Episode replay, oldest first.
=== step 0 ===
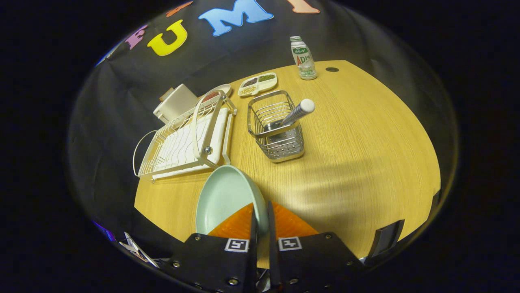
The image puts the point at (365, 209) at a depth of 5.2 inches.
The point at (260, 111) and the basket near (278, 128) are 7.9 inches apart.
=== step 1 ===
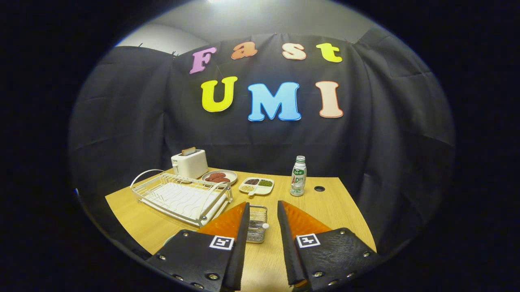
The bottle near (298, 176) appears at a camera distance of 20.2 inches.
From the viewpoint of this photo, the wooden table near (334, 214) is 14.8 inches away.
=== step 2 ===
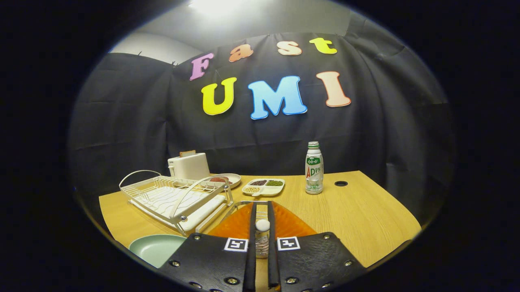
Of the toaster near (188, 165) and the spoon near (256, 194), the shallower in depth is the spoon.
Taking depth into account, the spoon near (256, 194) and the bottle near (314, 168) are 8.4 inches apart.
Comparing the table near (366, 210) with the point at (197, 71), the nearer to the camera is the table near (366, 210).
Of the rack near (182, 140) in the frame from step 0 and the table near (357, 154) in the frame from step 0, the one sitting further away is the rack.
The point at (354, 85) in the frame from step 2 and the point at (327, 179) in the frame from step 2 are 27.3 inches apart.
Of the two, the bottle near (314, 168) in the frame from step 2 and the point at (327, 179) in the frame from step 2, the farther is the point at (327, 179) in the frame from step 2.
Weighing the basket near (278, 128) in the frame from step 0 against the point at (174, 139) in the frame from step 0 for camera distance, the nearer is the basket near (278, 128) in the frame from step 0.
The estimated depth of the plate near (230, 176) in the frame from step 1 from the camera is 29.3 inches.
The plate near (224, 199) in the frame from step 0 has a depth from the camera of 7.8 inches.
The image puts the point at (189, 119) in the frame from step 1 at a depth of 36.3 inches.
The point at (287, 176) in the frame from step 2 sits 25.3 inches from the camera.
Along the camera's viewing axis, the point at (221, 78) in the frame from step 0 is 25.9 inches out.
